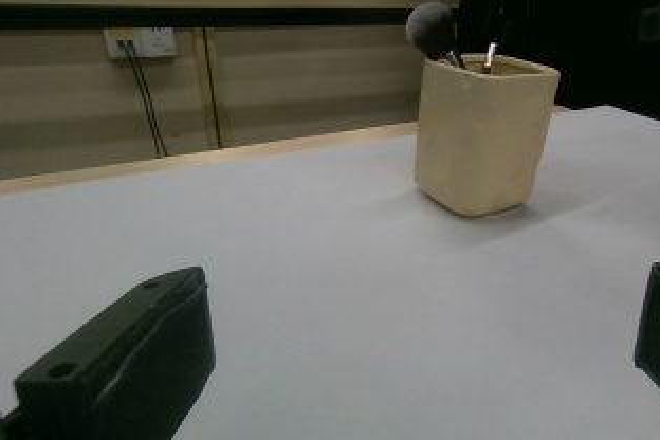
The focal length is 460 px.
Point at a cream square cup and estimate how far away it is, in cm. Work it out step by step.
Location: (485, 111)
Endpoints: (473, 217), (491, 74)
Apparent span = √((491 − 473)² + (217 − 74)²) = 144 px
True span ≈ 10.4 cm
Depth = focal length × true span / apparent span = 460 × 10.4 / 144 = 33.2 cm
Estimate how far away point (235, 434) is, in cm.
19.2
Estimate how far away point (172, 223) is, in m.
0.34
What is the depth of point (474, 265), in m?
0.31
